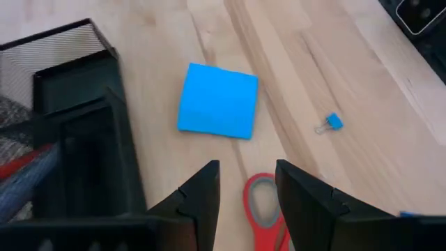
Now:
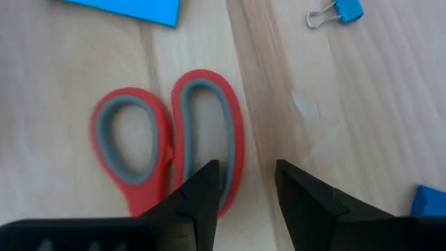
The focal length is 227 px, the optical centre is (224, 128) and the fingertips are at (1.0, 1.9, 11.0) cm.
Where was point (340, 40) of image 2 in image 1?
[336, 139]
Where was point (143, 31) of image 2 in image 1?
[233, 144]
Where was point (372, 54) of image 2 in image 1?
[354, 144]
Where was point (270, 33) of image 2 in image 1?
[298, 138]
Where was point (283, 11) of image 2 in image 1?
[302, 126]
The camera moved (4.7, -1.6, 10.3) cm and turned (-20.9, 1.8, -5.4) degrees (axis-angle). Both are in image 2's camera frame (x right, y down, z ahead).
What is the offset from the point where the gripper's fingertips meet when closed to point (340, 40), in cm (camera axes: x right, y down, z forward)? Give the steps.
Match in image 1: (336, 139)
Lens distortion: small, but the parallax is too slight for a reliable depth
Depth by eye: about 11.3 cm
Right of the camera = (x - centre x) * depth / focal length = (340 - 224) * 11.3 / 227 = 5.8 cm
Down from the camera = (y - centre y) * depth / focal length = (40 - 128) * 11.3 / 227 = -4.4 cm
From the fingertips = (right, down, depth) - fingertips = (5.8, -4.4, 11.3) - (1.0, 1.9, 11.0) = (4.8, -6.3, 0.3) cm
Between the fingers? no
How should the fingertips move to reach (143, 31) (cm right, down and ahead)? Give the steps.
Match in image 1: (233, 144)
Lens distortion: small
Without the rotation = (233, 144) rotated by (20.9, -1.8, 5.4) degrees = (228, 60)
Shift in x = 228 - 143 = 85 px
Pixels from centre = 228 - 224 = 4 px
Depth = (focal length * move right - pixels from centre * move ahead) / shift = (227 * 4.7 - 4 * 10.3) / 85 = (1066.9 - 41.2) / 85 = 1025.7 / 85 = 12.1 cm
Right of the camera = (x - centre x) * depth / focal length = (143 - 224) * 12.1 / 227 = -4.3 cm
Down from the camera = (y - centre y) * depth / focal length = (31 - 128) * 12.1 / 227 = -5.2 cm
From the fingertips = (right, down, depth) - fingertips = (-4.3, -5.2, 12.1) - (1.0, 1.9, 11.0) = (-5.3, -7.1, 1.1) cm
Between the fingers? no
